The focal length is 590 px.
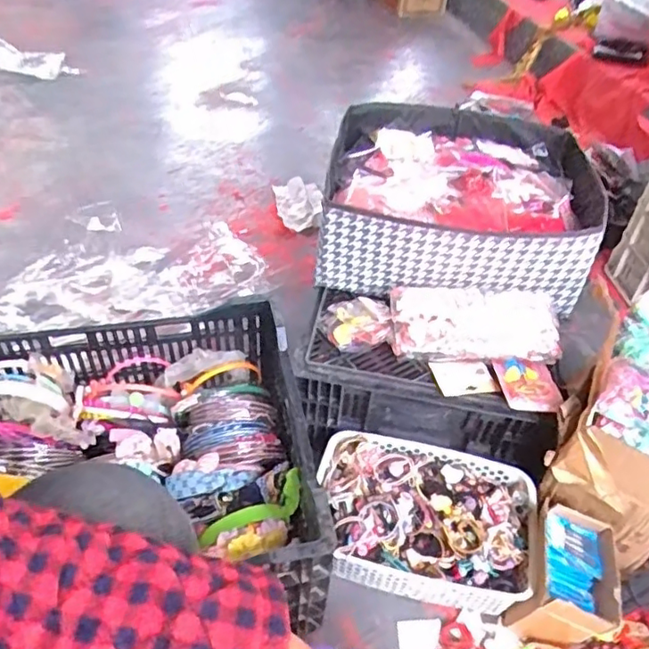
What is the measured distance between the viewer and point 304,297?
1.235m

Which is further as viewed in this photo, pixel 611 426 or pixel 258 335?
pixel 258 335

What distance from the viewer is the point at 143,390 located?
2.822ft

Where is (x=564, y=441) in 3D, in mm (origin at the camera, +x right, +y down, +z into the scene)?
(297, 145, 727)

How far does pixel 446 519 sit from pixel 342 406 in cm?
21.7

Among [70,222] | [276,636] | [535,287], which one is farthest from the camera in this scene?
[70,222]

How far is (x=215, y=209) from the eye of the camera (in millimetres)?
1453

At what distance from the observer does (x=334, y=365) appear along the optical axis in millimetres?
856

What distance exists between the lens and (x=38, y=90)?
1924 millimetres

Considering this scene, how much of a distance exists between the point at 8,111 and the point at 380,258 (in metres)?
1.517

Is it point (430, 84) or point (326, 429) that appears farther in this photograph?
point (430, 84)

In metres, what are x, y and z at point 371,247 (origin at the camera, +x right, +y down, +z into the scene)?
(0.068, -0.112, 0.856)

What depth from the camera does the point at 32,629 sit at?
259 mm

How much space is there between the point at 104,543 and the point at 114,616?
0.041 metres

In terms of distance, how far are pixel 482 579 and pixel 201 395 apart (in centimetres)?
44.6

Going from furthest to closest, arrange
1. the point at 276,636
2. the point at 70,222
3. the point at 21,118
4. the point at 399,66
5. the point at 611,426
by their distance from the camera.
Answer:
the point at 399,66 → the point at 21,118 → the point at 70,222 → the point at 611,426 → the point at 276,636

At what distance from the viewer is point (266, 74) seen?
2089 mm

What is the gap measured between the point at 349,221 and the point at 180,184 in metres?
0.855

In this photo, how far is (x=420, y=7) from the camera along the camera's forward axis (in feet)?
7.819

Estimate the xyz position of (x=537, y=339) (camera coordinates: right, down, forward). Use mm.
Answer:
(294, 20, 815)

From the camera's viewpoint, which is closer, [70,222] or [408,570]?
[408,570]

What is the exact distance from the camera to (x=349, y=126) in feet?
3.373

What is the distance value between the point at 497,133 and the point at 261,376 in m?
0.589
